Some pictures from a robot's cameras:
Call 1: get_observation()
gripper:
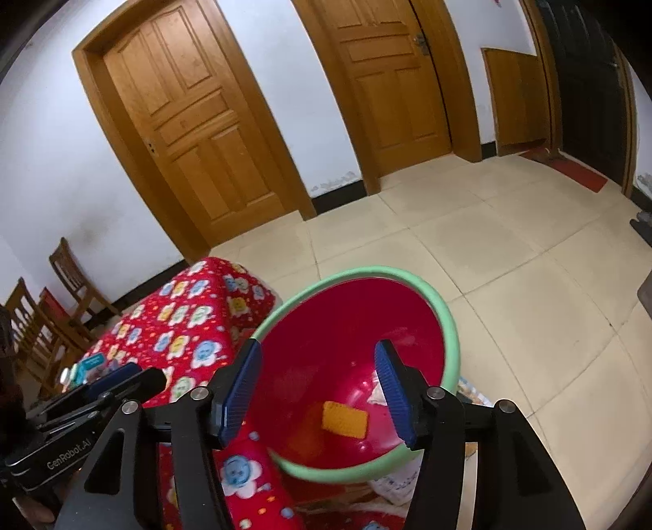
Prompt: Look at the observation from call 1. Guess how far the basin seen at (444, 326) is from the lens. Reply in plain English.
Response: It's 200 mm away.

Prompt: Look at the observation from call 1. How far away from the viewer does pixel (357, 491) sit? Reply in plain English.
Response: Approximately 285 mm.

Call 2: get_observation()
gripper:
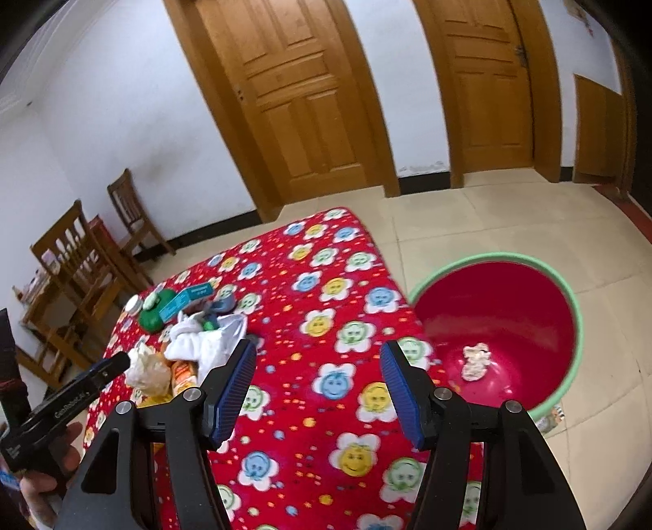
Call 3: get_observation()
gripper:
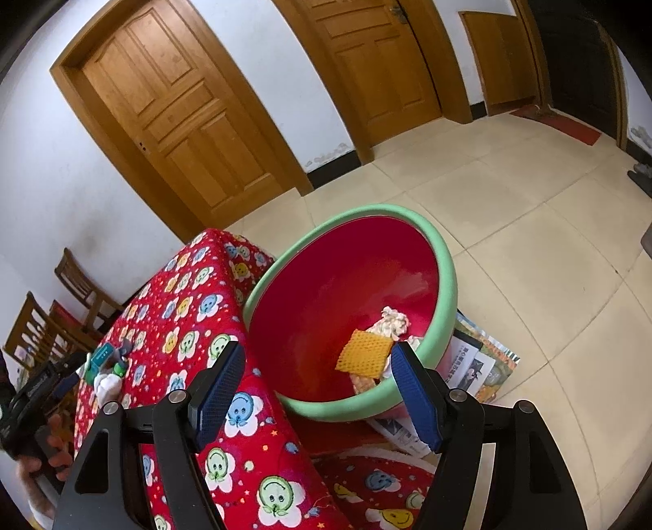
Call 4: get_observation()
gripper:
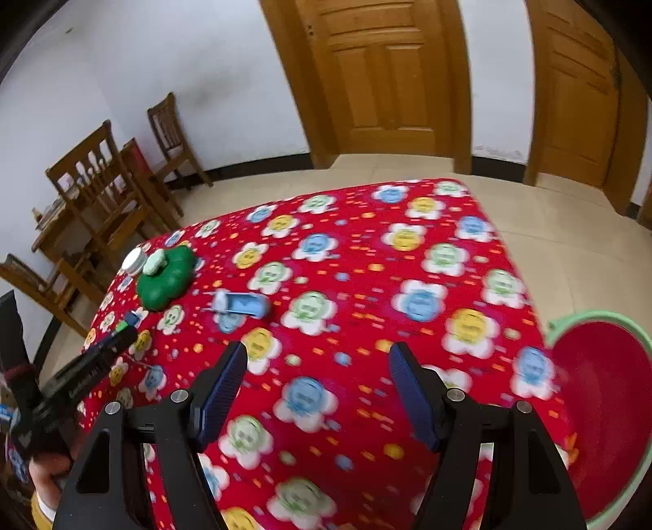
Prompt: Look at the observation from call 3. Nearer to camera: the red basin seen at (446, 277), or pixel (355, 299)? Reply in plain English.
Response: The red basin seen at (446, 277).

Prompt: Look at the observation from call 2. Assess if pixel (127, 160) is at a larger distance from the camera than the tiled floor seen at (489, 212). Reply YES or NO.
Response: YES.

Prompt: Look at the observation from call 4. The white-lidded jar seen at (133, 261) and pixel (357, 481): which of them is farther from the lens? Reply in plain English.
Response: The white-lidded jar seen at (133, 261), by depth.

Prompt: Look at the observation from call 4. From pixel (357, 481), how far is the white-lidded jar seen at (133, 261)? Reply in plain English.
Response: roughly 344 mm

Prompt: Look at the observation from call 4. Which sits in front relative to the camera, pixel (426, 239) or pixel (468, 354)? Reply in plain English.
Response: Pretty sure it's pixel (468, 354).

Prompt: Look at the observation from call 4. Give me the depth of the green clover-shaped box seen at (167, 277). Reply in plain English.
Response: Maybe 250 mm.

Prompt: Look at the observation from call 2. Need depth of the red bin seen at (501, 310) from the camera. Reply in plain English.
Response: It's 329 mm away.

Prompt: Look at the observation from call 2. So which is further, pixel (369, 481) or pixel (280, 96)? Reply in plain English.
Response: I think pixel (280, 96).

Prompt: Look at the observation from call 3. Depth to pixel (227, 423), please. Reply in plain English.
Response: Looks like 163 mm.

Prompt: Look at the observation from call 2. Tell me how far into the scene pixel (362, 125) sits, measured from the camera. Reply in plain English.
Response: 1379 mm from the camera.

